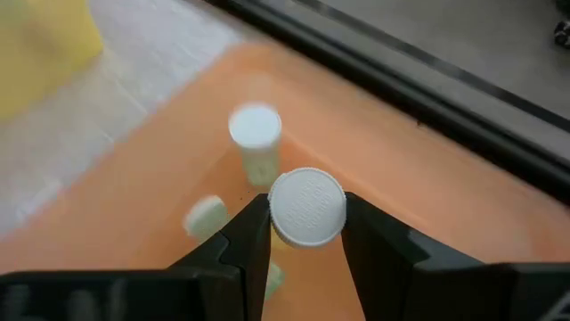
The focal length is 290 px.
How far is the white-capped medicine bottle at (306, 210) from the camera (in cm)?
10.6
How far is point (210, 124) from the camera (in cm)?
22.6
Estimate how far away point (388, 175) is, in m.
0.20
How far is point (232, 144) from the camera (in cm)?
21.5
